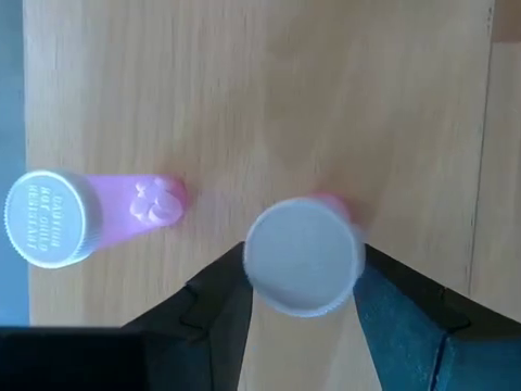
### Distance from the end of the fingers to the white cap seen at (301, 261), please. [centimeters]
2.5

